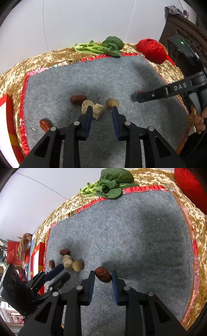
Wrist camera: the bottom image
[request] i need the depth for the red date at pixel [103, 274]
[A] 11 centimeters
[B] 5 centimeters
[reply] A
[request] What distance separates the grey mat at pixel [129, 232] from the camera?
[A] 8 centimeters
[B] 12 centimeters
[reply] B
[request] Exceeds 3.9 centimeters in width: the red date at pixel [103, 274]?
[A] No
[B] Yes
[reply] A
